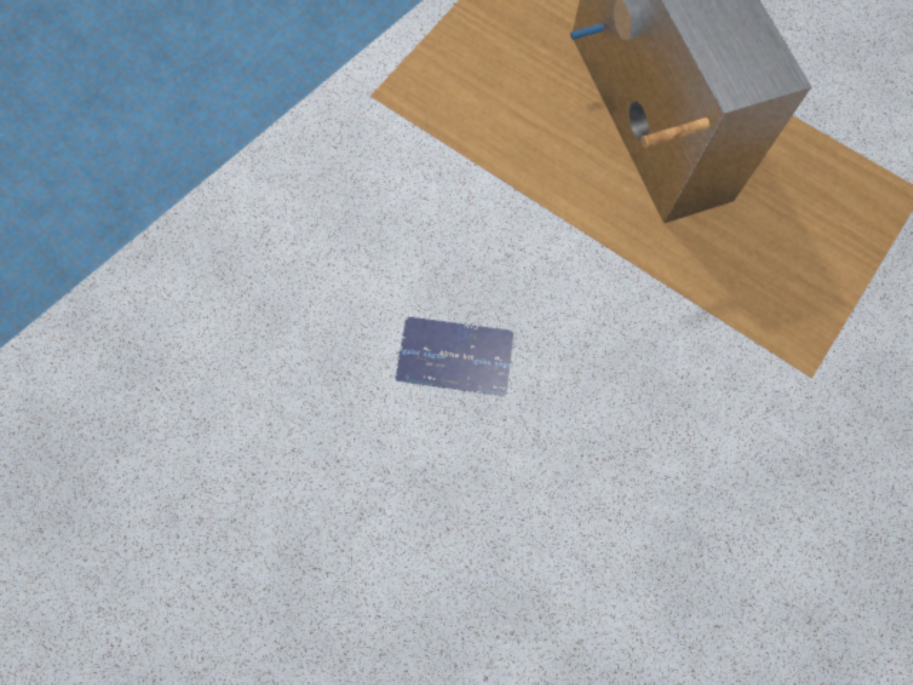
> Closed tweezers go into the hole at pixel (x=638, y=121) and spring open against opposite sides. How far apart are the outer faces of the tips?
~0.033 m
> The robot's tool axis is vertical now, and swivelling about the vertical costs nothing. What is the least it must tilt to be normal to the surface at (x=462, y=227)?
~0 degrees
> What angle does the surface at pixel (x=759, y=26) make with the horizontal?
~0 degrees
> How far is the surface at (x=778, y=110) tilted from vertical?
~0 degrees
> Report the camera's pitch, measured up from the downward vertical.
~20 degrees
